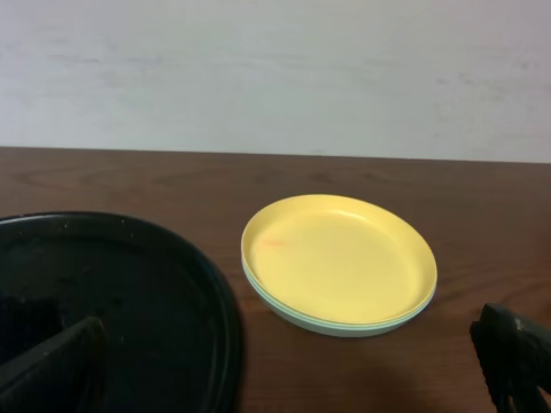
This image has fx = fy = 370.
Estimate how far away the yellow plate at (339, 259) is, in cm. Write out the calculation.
Physical size ≈ 18.4 cm
Edges: (242, 245), (436, 273)
Size in the image = √((436 - 242)² + (273 - 245)²) = 196 px
Depth = focal length × physical size / size in the image = 370 × 18.4 / 196 = 34.7 cm
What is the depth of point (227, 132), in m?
0.60
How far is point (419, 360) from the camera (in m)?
0.28
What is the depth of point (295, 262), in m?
0.37
